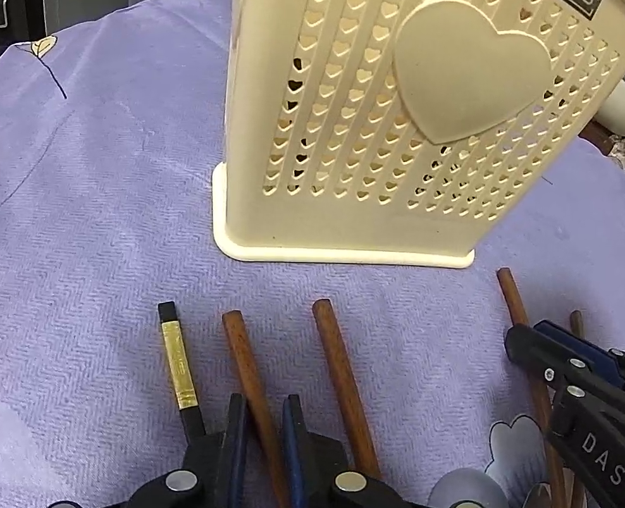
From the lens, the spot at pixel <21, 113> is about 18.4 centimetres away.
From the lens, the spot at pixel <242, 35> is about 9.1 centimetres away.
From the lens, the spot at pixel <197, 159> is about 18.8 centimetres away.
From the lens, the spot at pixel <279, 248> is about 16.1 centimetres away.
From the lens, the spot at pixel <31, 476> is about 8.4 centimetres away.
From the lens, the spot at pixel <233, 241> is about 15.8 centimetres away.
